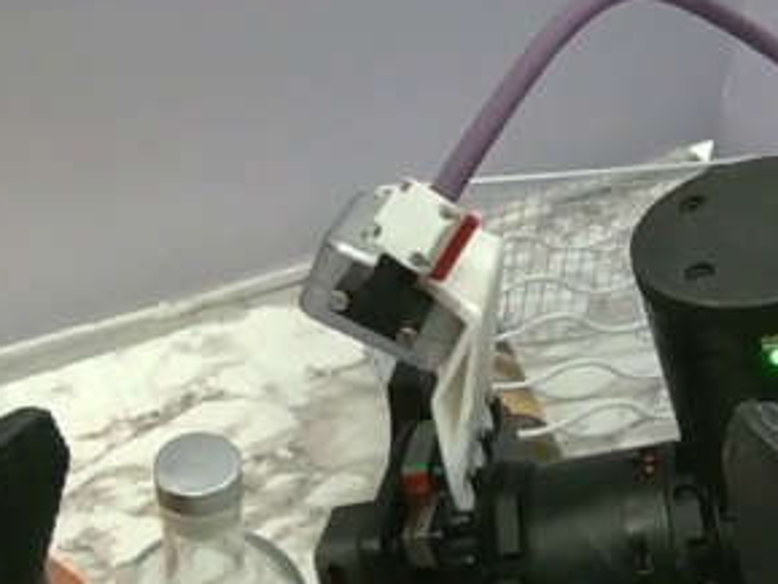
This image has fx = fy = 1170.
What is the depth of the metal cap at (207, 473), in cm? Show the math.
Actual size ~ 3.2 cm
Edges: (154, 473), (240, 473)
Apparent size = 240 - 154 = 86 px
Depth = focal length * actual size / apparent size = 1170 * 3.2 / 86 = 43.5 cm
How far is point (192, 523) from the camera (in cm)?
44.1
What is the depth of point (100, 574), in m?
0.677
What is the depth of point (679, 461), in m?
0.304
